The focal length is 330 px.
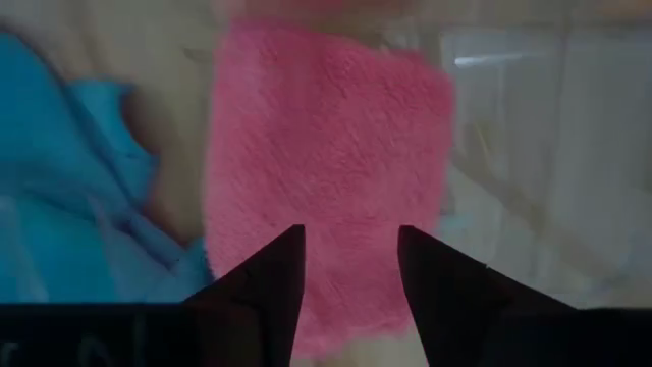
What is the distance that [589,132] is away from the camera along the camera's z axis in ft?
0.54

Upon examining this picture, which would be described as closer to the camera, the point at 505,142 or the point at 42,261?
the point at 42,261

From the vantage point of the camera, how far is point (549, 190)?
17.5 centimetres

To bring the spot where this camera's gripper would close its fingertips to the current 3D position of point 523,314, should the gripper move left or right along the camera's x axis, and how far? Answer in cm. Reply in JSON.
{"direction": "right", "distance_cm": 2.2}

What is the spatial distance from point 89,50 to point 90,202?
7.2 cm

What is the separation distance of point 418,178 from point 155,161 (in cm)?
13.3

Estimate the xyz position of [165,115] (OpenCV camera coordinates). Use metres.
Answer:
(-0.081, -0.036, 0.164)

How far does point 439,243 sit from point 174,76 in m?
0.14

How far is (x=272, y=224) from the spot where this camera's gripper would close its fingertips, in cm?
5.7

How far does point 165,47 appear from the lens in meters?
0.15

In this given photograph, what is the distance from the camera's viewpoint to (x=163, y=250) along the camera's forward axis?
0.17 m

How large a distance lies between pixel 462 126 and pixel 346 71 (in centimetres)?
6.4

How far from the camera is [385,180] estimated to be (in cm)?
16.0

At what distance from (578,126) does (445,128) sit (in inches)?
2.68

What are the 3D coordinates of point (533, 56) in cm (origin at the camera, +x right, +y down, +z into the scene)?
(9.5, -6.1, 15.2)

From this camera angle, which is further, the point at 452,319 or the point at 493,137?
the point at 493,137

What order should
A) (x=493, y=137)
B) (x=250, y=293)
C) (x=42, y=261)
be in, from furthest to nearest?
(x=493, y=137) → (x=42, y=261) → (x=250, y=293)

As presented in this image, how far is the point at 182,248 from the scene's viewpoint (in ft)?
0.61

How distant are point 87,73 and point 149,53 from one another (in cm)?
3.3

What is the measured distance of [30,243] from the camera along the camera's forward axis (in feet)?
0.43

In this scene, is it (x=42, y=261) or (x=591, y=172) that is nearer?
(x=42, y=261)

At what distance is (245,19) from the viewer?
14.7 centimetres

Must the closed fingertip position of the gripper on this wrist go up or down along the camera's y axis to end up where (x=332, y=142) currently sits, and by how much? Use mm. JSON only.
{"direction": "up", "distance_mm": 40}

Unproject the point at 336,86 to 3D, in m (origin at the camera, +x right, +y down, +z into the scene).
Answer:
(0.004, -0.045, 0.148)

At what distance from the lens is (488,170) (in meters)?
0.17

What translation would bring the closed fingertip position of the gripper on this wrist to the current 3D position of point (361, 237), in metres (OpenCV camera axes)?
(0.006, 0.005, 0.052)

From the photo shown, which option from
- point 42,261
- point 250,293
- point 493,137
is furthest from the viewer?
point 493,137
